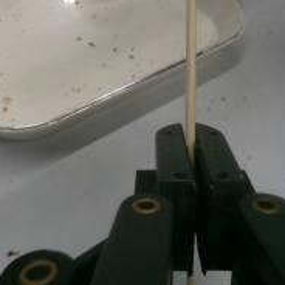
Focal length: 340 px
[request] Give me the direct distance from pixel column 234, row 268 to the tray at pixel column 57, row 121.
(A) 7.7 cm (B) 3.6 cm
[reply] A
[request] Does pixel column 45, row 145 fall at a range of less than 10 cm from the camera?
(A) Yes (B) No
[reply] B
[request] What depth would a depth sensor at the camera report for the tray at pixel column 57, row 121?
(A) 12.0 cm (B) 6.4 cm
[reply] A
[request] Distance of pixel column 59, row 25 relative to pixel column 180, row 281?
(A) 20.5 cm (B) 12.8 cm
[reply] B
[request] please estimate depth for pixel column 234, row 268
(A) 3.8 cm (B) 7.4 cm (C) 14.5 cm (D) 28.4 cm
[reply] B
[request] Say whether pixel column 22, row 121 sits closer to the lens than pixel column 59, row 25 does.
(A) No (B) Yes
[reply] B
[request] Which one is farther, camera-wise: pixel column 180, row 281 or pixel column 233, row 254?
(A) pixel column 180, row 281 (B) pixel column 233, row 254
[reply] A
